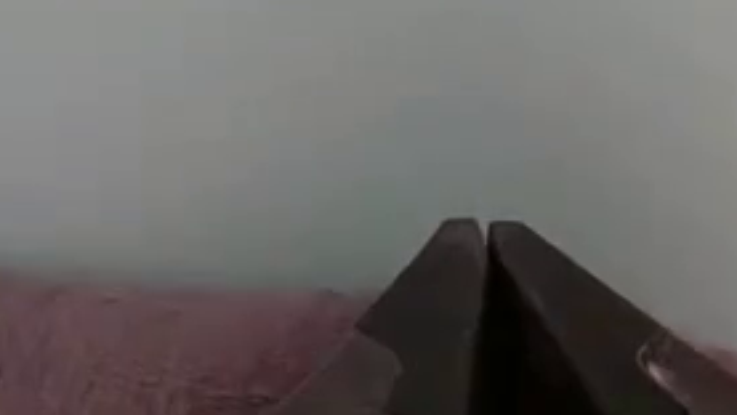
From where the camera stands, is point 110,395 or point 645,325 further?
point 110,395

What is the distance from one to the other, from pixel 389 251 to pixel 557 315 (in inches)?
1.76

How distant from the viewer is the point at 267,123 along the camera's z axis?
4.69 inches

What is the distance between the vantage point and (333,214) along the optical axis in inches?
4.73

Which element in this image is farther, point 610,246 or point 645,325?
point 610,246

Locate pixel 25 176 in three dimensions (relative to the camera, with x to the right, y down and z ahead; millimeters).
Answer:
(-45, -4, 115)

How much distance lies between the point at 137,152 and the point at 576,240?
0.205 ft

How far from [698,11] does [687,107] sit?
1.5 cm

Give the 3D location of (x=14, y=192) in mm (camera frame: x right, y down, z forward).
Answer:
(-46, -2, 114)

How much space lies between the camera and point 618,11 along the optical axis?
12.5 centimetres

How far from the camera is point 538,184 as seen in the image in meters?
0.123

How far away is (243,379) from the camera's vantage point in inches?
4.69

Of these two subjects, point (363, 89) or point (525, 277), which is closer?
point (525, 277)

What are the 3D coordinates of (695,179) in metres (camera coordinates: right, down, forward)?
(0.048, -0.004, 0.126)

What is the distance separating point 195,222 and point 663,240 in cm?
6.7

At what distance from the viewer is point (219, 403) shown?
0.118 m

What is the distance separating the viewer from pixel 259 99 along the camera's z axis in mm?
119

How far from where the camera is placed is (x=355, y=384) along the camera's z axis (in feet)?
0.221

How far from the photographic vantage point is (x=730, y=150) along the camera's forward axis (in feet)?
0.414
